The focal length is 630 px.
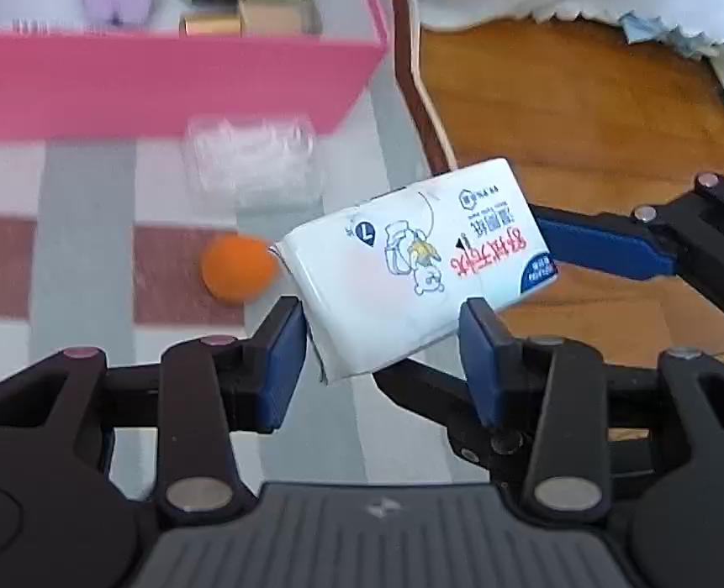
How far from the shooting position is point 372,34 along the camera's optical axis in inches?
15.23

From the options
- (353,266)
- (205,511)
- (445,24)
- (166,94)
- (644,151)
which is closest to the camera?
(205,511)

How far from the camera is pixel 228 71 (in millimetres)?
354

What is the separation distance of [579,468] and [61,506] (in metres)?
0.057

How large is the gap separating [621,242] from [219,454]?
0.503 ft

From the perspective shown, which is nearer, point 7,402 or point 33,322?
point 7,402

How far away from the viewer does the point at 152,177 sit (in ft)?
1.293

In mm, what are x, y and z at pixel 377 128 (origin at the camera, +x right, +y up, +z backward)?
(12, 131, -485)

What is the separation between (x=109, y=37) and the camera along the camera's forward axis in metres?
0.297

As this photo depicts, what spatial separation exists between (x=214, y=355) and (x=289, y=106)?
332 millimetres

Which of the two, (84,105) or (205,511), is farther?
(84,105)

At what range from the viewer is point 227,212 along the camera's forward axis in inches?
15.99

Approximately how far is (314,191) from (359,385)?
13.6 cm

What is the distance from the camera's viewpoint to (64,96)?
1.096 feet

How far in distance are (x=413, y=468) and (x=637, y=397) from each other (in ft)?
1.003

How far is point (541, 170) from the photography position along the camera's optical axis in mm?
547

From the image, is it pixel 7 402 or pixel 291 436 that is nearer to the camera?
pixel 7 402

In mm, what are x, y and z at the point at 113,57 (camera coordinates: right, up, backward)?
(-142, 127, -314)

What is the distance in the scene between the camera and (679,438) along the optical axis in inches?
2.98

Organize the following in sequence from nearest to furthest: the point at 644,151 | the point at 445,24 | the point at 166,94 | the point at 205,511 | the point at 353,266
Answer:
the point at 205,511 → the point at 353,266 → the point at 166,94 → the point at 445,24 → the point at 644,151

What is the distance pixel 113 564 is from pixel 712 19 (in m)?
0.750

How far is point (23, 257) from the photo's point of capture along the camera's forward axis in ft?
1.117

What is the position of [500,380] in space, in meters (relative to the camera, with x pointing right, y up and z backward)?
(0.025, -0.016, -0.111)
